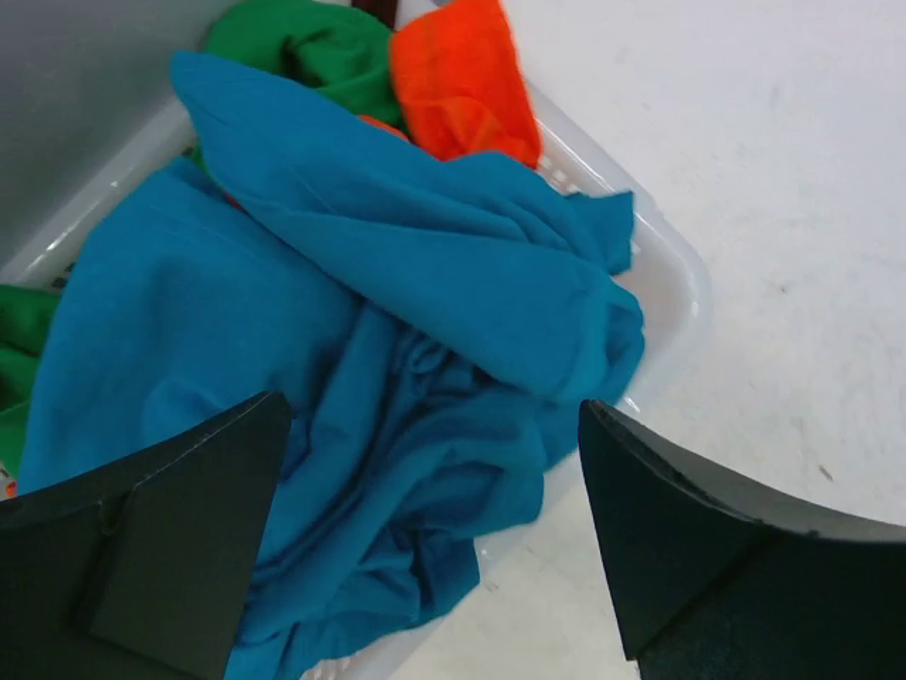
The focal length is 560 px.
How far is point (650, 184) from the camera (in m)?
0.373
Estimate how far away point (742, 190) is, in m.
0.372
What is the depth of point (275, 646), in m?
0.206
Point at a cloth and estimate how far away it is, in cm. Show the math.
Position in the image: (432, 308)
Endpoints: (58, 313), (541, 475)
Apparent span = √((541 − 58)² + (475 − 313)²) = 509 px
True span ≈ 18.2 cm
Depth = focal length × true span / apparent span = 560 × 18.2 / 509 = 20.0 cm
